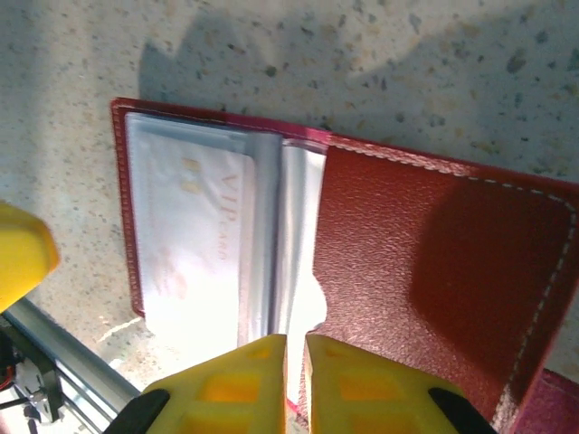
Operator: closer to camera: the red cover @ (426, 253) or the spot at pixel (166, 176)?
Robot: The red cover @ (426, 253).
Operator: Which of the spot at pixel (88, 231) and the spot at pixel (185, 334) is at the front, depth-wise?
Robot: The spot at pixel (185, 334).
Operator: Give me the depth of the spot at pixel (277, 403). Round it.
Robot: 6 cm.
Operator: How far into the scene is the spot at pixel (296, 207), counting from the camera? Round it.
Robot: 10 cm.
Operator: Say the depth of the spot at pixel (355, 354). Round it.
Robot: 8 cm.
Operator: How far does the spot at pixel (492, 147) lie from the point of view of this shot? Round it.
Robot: 8 cm.
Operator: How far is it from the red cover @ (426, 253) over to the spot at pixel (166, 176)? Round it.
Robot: 9 cm.
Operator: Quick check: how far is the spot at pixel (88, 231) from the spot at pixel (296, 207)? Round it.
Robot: 15 cm.
